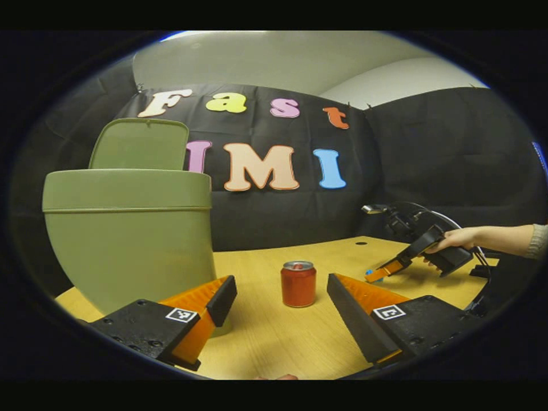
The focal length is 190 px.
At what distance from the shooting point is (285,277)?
27.3 centimetres

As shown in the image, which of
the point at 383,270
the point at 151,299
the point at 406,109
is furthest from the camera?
the point at 406,109

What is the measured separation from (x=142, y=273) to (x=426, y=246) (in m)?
0.397

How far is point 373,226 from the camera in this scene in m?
0.942

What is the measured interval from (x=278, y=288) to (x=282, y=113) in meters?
0.990

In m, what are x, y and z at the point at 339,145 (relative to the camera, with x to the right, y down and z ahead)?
(0.381, -0.405, 0.952)

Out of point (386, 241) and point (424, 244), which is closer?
point (424, 244)

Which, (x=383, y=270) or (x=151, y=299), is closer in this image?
(x=151, y=299)

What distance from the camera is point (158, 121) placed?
0.283 meters

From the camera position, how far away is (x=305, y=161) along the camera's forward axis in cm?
90.3

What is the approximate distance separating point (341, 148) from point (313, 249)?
2.201 feet

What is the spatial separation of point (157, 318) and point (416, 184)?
1023 mm

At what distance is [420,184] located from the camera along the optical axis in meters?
0.674

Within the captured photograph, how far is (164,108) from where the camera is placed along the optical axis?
0.757 meters

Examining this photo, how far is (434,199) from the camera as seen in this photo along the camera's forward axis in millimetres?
626

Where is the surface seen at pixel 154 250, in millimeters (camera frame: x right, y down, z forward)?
(-113, 47, 137)

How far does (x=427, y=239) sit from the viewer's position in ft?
0.710
